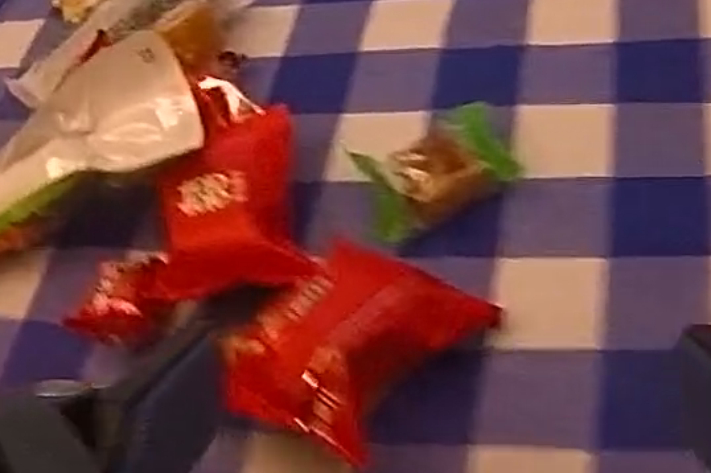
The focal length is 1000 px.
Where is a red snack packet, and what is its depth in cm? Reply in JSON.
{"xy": [328, 345], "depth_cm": 21.6}
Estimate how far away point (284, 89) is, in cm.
32.6
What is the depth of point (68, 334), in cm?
26.9
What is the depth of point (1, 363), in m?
0.265
